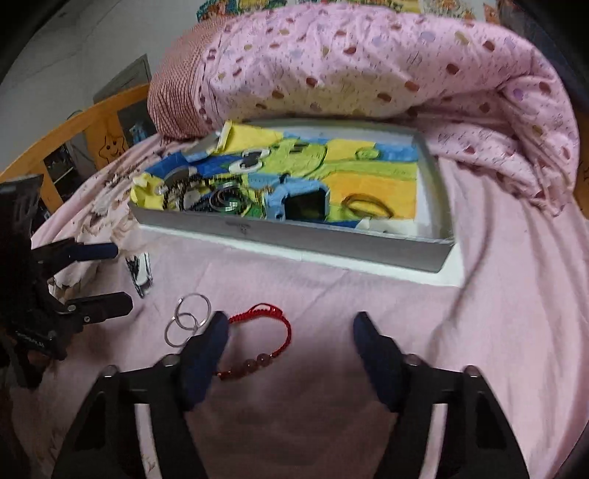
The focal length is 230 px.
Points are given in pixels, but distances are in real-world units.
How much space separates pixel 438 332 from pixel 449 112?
33.7 centimetres

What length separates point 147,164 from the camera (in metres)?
0.396

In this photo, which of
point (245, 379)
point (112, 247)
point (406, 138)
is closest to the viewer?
point (245, 379)

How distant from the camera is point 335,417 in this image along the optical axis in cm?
9.4

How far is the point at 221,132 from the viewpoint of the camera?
357 millimetres

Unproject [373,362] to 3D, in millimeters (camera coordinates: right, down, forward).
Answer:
(36, 46, 86)

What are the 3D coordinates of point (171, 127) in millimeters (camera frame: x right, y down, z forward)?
(-284, -309, 422)

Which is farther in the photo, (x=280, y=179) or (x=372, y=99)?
(x=372, y=99)

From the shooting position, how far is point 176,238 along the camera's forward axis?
212mm

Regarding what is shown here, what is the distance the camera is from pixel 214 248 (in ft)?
0.634

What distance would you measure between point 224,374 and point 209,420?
0.031m

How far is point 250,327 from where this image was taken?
0.138 m

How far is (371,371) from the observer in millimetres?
86

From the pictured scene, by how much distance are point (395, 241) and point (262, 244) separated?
0.105 meters

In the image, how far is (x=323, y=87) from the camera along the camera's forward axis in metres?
0.243

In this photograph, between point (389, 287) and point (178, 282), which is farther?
point (178, 282)

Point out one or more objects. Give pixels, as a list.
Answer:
- red bracelet (263, 339)

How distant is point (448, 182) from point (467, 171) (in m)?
0.066
